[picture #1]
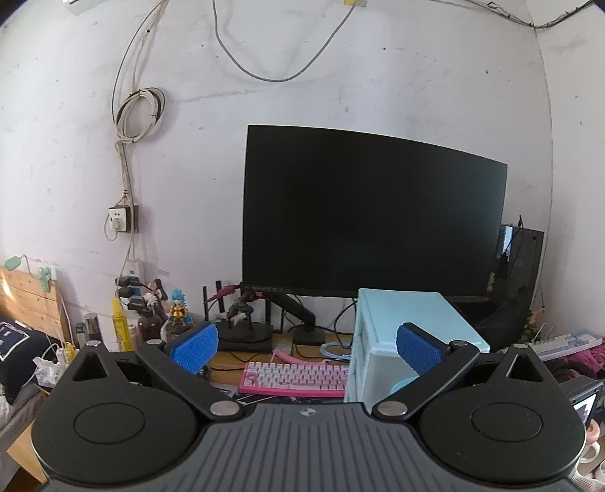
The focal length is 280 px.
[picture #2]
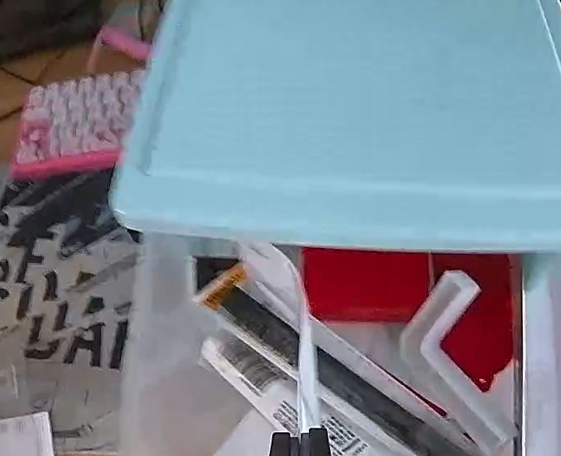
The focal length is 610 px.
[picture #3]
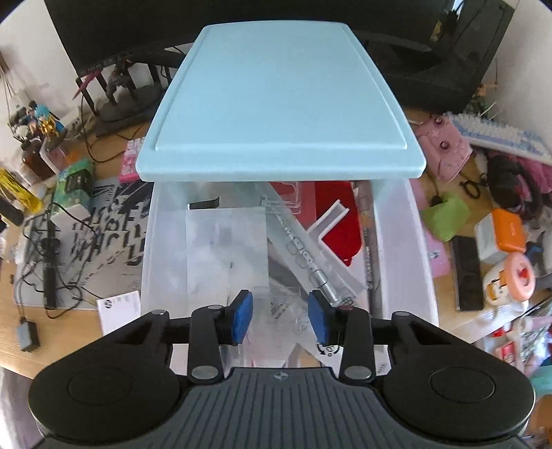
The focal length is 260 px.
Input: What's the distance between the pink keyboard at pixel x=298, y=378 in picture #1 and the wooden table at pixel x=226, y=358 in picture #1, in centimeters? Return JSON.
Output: {"estimate_cm": 22.7}
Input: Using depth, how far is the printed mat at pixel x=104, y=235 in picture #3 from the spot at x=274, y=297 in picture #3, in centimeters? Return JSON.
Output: {"estimate_cm": 40.9}
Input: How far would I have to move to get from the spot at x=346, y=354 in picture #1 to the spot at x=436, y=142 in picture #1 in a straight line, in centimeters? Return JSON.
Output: {"estimate_cm": 72.8}
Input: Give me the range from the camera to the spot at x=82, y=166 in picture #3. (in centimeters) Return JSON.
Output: {"estimate_cm": 40.8}
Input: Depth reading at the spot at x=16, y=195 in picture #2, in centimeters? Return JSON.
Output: {"estimate_cm": 54.1}
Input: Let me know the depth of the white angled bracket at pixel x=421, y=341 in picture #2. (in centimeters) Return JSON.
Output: {"estimate_cm": 22.8}
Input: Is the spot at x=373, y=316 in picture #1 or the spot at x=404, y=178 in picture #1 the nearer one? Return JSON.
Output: {"estimate": "spot at x=373, y=316 in picture #1"}
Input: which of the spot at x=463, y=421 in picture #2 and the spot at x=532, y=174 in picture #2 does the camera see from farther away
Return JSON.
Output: {"estimate": "spot at x=463, y=421 in picture #2"}
